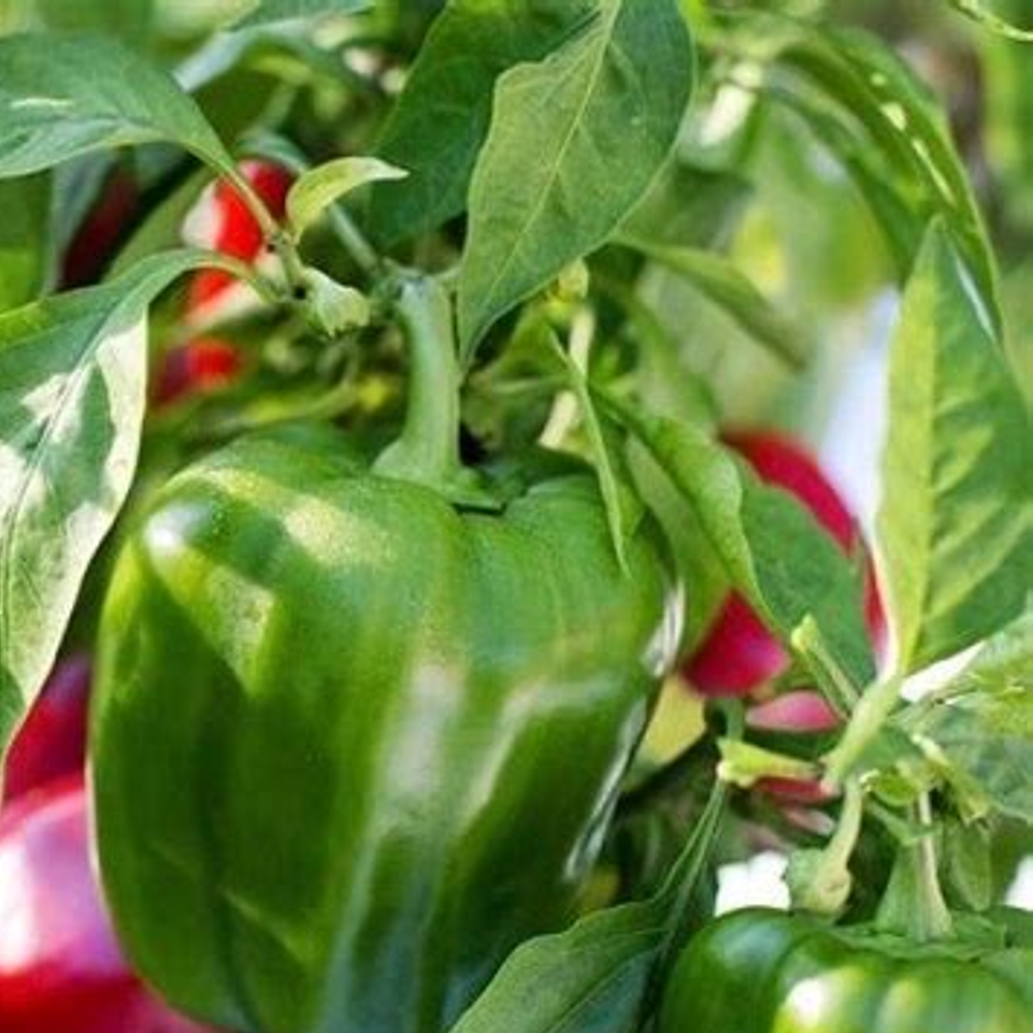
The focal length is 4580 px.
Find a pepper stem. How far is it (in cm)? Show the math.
Location: (432, 403)
Endpoints: (417, 274), (452, 501)
Span in pixels = sqrt((452 - 417)^2 + (501 - 274)^2) = 230 px
True span: about 3.3 cm
Distance = focal length * true span / span in pixels = 4580 * 3.3 / 230 = 65.7 cm
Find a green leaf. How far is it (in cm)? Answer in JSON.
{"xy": [30, 478], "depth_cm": 60.9}
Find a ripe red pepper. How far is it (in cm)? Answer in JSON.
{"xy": [80, 990], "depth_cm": 80.0}
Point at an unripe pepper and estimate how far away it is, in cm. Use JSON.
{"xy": [362, 726], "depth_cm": 63.8}
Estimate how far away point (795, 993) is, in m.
0.613
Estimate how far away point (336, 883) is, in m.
0.656
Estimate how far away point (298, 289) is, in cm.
65.1
